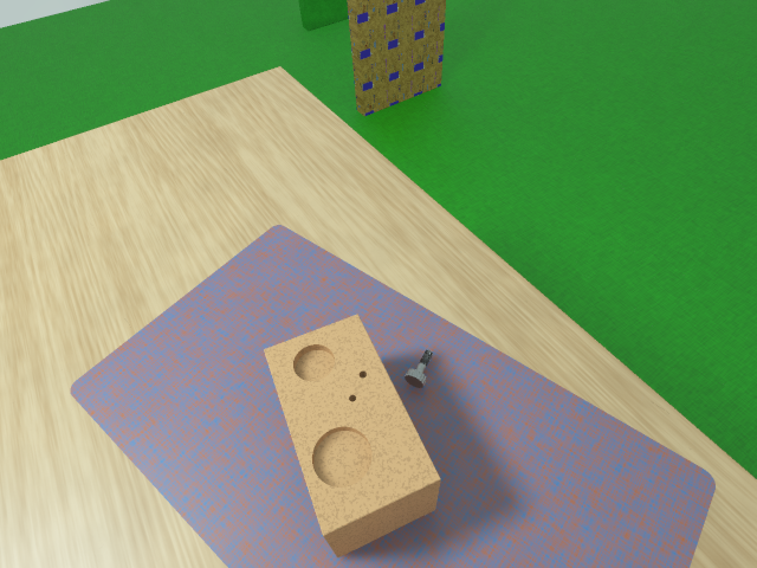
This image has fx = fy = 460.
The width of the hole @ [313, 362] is 32 millimeters.
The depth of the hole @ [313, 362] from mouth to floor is 9 millimeters.
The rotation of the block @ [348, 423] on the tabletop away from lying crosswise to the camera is 67 deg.
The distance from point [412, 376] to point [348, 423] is 103 millimeters.
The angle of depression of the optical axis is 51 deg.
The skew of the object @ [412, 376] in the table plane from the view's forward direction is 31 deg.
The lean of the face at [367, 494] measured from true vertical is 90 deg.
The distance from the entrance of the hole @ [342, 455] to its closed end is 7 millimeters.
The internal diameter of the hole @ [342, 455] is 40 millimeters.
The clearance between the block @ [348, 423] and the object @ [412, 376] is 25 millimeters.
